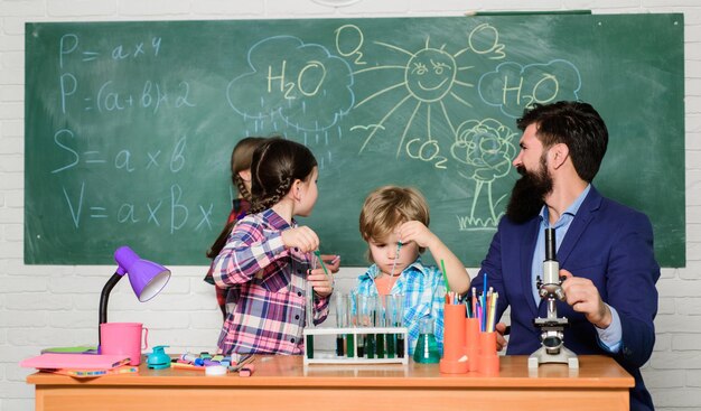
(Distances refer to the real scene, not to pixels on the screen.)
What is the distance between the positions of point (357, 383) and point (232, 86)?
2.27 m

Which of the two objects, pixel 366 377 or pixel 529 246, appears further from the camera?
pixel 529 246

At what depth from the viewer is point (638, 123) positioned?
150 inches

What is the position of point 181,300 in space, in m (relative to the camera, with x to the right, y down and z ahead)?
(-0.76, 0.43, 3.95)

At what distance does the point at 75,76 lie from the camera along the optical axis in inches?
157

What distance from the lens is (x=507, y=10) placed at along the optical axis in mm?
3879

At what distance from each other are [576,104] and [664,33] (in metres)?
1.37

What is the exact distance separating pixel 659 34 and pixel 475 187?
105cm

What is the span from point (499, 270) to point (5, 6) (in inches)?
105

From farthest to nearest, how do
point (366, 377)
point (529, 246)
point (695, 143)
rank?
point (695, 143) > point (529, 246) > point (366, 377)

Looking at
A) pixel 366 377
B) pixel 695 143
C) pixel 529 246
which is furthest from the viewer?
pixel 695 143

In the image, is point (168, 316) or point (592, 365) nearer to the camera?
point (592, 365)

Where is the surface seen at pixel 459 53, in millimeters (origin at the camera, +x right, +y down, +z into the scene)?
(486, -678, 3875)

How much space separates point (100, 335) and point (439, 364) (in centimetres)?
86

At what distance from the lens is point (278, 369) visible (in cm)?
208

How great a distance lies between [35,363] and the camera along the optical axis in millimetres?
2043

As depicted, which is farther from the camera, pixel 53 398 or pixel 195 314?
pixel 195 314

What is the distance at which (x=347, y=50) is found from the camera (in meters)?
3.91

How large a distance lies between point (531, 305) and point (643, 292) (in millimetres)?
354

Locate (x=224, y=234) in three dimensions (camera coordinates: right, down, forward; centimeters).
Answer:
(-48, 11, 332)

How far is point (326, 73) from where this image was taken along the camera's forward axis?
3910 mm

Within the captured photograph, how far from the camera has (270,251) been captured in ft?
7.79

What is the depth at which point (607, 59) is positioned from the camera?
3.84 meters
